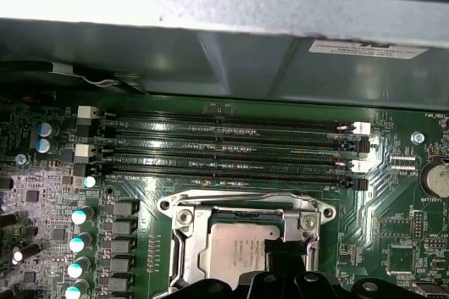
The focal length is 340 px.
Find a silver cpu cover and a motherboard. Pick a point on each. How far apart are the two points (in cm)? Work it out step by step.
Silver cpu cover: at (221, 228), depth ≈ 18.4 cm
Motherboard: at (130, 198), depth ≈ 19.0 cm
Difference across the image ≈ 5.4 cm
Depth difference = 19.0 − 18.4 = 0.6 cm
Total distance = √(difference across the image² + depth difference²) = √(5.4² + 0.6²) = 5.4 cm
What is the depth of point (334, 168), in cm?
19.3
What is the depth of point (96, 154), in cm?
17.8
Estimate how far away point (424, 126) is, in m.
0.200
